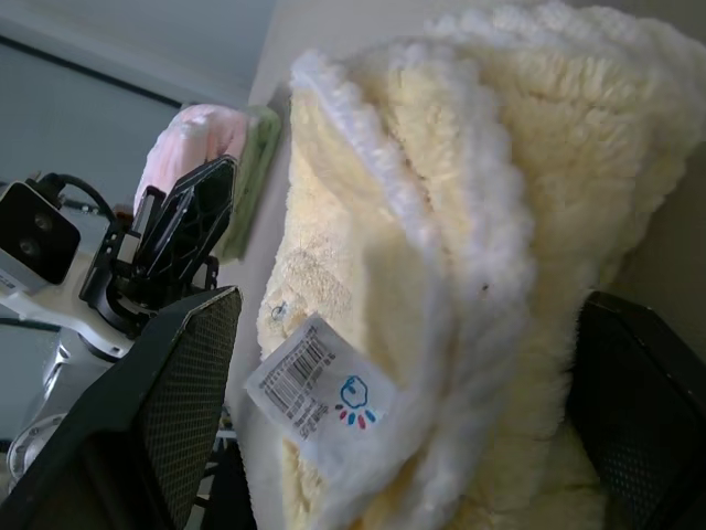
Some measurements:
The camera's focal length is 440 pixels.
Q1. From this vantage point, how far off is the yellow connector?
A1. Not visible.

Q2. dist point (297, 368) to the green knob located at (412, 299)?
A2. Not in this picture.

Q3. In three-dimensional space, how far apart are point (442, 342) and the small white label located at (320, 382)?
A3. 0.023 metres.

